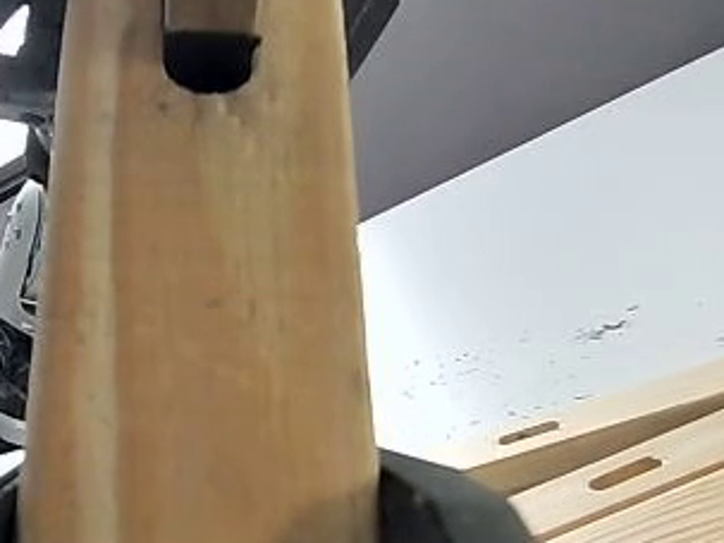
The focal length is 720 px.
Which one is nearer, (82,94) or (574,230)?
(82,94)

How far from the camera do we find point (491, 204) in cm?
79.2

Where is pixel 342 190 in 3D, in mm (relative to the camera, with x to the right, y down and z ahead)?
(-3, -11, 103)

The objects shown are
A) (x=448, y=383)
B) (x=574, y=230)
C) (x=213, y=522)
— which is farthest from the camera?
(x=574, y=230)

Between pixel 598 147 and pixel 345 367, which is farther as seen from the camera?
pixel 598 147

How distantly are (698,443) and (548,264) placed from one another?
0.287m

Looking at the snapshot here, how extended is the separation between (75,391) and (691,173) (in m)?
0.655

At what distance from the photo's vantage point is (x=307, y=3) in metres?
0.116

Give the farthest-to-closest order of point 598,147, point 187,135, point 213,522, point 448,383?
point 598,147 → point 448,383 → point 187,135 → point 213,522

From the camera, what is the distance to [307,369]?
88 mm

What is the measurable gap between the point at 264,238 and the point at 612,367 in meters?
0.396

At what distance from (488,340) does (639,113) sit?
42.2 cm

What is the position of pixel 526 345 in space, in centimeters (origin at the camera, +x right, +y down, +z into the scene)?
(10.7, 5.1, 51.2)

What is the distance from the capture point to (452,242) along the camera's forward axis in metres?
0.745

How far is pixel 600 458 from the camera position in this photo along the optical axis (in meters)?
0.372

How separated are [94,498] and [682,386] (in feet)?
1.194

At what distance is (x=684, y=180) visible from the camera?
25.98 inches

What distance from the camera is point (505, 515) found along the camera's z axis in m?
0.075

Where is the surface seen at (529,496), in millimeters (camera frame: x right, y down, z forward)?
(78, 104, 344)

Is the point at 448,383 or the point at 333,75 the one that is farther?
the point at 448,383

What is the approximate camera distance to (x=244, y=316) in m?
0.089

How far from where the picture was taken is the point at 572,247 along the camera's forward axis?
627 millimetres

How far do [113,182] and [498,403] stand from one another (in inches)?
15.57
